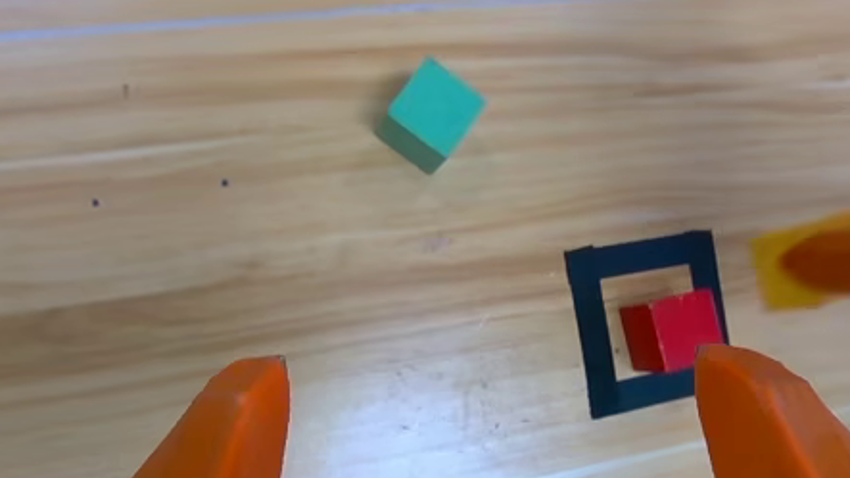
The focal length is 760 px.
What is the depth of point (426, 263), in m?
0.43
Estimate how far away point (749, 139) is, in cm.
48.7
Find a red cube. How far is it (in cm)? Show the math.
Pixel: (668, 329)
Edges: (628, 344), (718, 322)
Span in pixels = √((718 − 628)² + (344 − 322)²) = 93 px
Actual span ≈ 5.2 cm
Depth = focal length × actual span ÷ span in pixels = 760 × 5.2 ÷ 93 = 42.5 cm
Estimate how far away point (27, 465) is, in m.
0.38
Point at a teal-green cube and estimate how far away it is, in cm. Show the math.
Pixel: (438, 108)
Edges: (403, 154), (457, 79)
Span in pixels = √((457 − 403)² + (154 − 79)²) = 92 px
Actual span ≈ 5.0 cm
Depth = focal length × actual span ÷ span in pixels = 760 × 5.0 ÷ 92 = 41.3 cm
